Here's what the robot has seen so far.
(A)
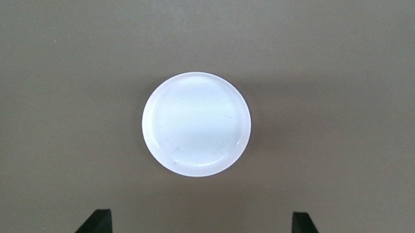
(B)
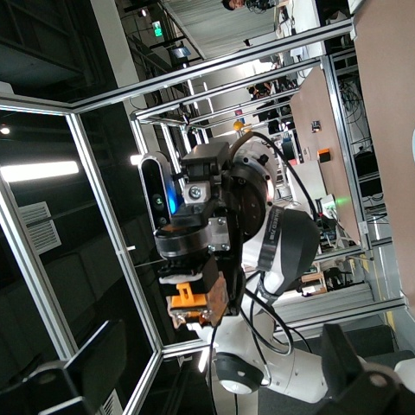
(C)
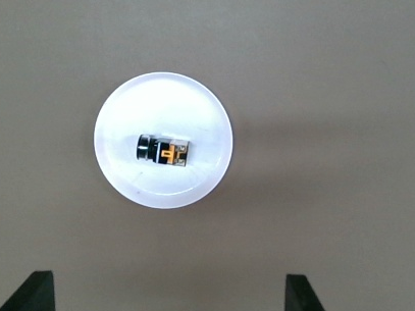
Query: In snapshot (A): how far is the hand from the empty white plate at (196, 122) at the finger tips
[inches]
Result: The gap is 14.9 in.
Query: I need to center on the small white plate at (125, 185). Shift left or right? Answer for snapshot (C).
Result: Hmm, left.
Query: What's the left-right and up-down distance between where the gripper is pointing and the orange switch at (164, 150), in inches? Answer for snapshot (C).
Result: Go 1.2 in to the left and 0.3 in up.
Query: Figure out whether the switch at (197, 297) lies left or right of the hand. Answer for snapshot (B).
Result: left
